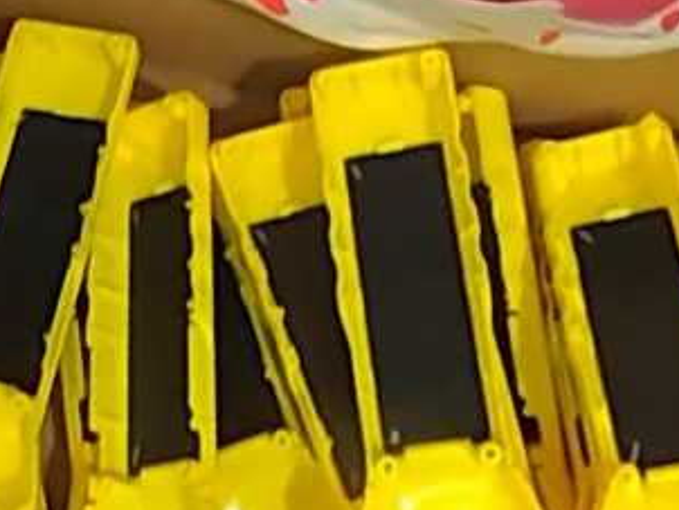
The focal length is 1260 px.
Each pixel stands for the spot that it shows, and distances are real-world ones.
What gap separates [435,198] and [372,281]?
0.032m

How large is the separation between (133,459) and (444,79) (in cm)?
14.9

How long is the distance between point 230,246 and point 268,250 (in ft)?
0.048

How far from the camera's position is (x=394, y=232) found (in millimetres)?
389

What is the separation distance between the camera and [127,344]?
0.396m

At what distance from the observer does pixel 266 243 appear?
0.397 meters

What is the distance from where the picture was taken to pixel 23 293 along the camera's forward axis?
0.397 metres

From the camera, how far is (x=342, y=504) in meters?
0.374

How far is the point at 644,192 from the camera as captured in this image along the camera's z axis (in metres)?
0.421

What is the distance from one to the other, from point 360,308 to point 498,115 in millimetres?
93

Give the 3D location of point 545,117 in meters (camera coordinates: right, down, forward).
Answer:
(0.068, -0.046, 0.436)

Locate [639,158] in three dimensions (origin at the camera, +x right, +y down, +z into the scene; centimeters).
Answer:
(9.6, -3.1, 42.3)

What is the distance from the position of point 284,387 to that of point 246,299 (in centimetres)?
3.2

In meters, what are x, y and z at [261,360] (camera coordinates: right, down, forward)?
(-0.025, 0.033, 0.398)

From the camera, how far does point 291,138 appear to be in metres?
0.407

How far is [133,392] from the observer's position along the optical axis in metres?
0.389

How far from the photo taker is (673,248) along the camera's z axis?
15.93 inches
